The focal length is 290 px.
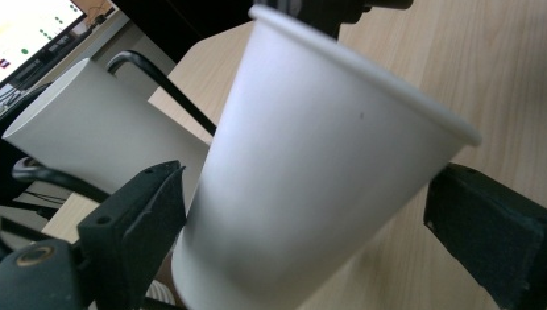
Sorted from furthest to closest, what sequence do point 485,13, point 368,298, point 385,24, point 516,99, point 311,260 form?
point 385,24, point 485,13, point 516,99, point 368,298, point 311,260

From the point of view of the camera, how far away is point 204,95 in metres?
0.416

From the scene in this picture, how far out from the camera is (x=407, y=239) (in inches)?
6.05

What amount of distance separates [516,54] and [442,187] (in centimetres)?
16.9

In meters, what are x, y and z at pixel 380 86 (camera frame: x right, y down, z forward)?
(0.023, -0.015, 0.061)

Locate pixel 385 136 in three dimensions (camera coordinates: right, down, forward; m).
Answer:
(0.026, -0.004, 0.066)

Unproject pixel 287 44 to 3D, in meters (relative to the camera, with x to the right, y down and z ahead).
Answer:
(0.003, -0.026, 0.067)

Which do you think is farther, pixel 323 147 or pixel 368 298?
pixel 368 298

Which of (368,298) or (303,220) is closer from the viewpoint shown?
(303,220)

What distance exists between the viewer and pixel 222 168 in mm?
91

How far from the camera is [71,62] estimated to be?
1.353 metres

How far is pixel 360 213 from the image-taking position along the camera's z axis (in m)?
0.078

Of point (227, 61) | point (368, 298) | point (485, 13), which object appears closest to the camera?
point (368, 298)

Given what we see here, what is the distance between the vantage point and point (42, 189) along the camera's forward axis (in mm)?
1258

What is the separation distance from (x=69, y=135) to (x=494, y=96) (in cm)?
23.8

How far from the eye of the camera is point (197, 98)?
16.84 inches

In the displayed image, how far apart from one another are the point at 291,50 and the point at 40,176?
129 millimetres

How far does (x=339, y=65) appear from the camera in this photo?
0.203 ft

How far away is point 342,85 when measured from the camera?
0.063m

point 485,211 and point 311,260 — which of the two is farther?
point 311,260

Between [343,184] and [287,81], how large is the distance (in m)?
0.029
